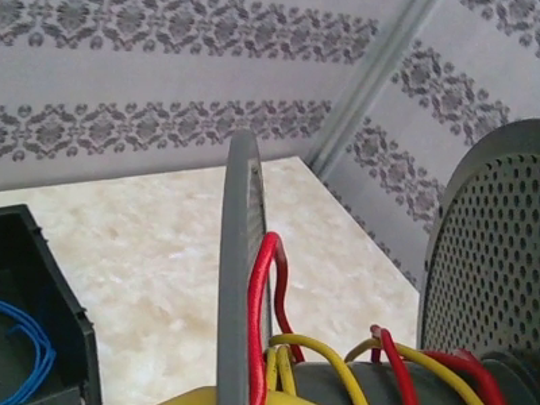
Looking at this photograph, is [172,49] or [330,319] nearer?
[172,49]

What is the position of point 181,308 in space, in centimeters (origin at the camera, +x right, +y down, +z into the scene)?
(-9.1, 10.9, 53.8)

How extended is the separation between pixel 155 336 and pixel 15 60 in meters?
0.286

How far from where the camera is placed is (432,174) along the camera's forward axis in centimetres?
76.7

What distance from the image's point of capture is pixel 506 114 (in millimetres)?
685

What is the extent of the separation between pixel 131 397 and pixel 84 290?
0.387 ft

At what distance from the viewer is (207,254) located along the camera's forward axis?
2.008 feet

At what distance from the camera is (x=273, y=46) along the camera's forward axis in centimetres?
65.8

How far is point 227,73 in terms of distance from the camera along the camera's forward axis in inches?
25.38

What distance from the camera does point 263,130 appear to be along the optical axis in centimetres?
76.8

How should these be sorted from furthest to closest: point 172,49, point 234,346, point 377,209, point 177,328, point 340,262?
1. point 377,209
2. point 340,262
3. point 172,49
4. point 177,328
5. point 234,346

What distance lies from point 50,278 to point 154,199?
0.246 metres

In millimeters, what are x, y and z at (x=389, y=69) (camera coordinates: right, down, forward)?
(171, -191, 788)

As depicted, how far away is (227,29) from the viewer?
23.37 inches

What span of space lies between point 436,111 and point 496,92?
0.082 m

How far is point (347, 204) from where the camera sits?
0.879 m

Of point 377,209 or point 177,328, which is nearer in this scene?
point 177,328

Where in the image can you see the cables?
(258, 307)
